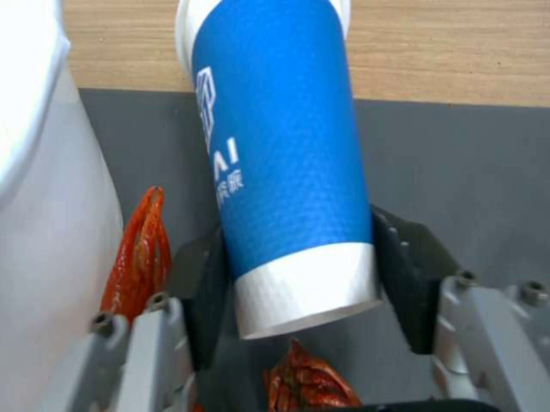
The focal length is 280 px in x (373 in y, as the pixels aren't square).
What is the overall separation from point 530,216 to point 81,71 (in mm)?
341

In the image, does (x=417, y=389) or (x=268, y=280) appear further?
(x=417, y=389)

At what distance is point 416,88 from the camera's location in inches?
8.39

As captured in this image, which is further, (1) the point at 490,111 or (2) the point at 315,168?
(1) the point at 490,111

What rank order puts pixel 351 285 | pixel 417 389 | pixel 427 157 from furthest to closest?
pixel 427 157 → pixel 417 389 → pixel 351 285

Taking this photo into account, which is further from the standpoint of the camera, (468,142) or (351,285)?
(468,142)

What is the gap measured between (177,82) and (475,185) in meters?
0.22

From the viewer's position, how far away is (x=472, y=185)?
0.17 meters

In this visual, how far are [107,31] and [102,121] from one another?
0.10 m

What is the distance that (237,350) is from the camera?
6.09 inches

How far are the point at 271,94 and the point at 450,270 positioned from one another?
0.07m

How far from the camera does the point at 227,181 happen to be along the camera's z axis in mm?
103

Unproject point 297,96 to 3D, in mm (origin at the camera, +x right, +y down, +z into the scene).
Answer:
(8, -29, 97)

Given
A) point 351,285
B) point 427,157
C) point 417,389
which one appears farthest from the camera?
point 427,157

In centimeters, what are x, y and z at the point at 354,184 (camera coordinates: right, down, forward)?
(2.9, -0.6, 10.1)

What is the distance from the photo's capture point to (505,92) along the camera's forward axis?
213 millimetres

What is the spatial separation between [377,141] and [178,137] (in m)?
0.14

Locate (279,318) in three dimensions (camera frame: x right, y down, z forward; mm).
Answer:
(1, 27, 90)

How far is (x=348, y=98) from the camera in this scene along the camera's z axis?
0.358 ft

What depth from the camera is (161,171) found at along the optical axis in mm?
185

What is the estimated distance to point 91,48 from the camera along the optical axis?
246mm

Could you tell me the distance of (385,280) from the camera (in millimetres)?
102
